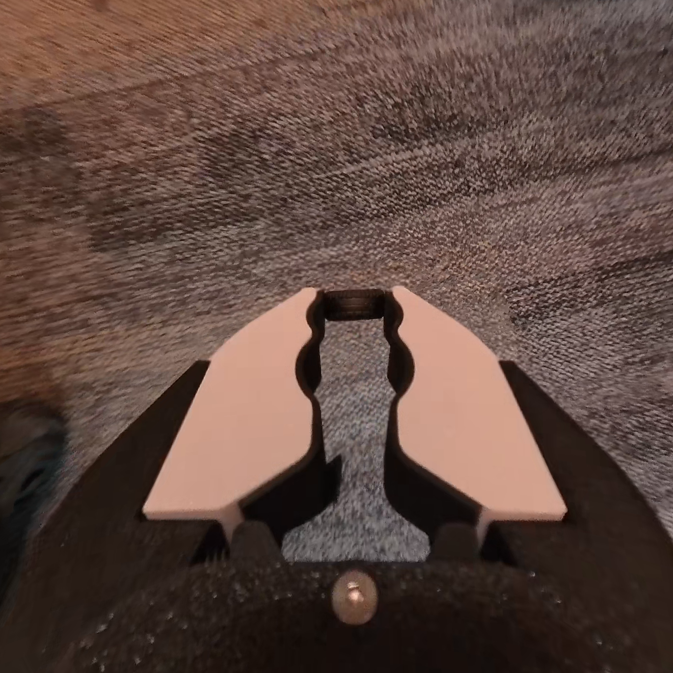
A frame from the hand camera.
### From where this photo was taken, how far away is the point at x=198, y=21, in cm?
50.1

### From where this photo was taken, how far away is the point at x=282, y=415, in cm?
8.1

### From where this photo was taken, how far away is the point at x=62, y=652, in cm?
5.2

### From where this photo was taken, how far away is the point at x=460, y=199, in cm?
50.7

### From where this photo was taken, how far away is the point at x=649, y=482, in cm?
51.3

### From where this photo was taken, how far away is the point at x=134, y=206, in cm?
50.4

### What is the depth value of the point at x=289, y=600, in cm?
5.1

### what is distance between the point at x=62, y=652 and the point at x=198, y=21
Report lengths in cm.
65.0

